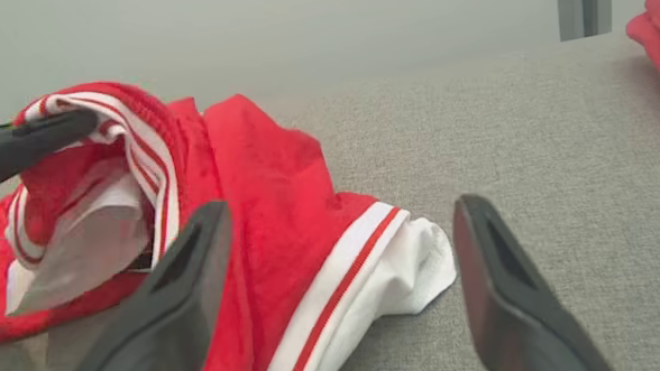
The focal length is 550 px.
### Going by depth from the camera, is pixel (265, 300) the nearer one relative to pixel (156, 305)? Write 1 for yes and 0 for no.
0

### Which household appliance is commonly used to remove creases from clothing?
An iron

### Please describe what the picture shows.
A red garment with white and red striped trim lies rumpled on a grey textured surface, with dark gripper fingers around it.

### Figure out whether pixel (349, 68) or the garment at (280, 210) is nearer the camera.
garment at (280, 210)

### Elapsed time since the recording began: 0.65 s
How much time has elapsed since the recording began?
0.65 s

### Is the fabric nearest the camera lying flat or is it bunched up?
The fabric is bunched up rather than lying flat.

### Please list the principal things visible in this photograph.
Red and white garment, dark gripper fingers, grey surface

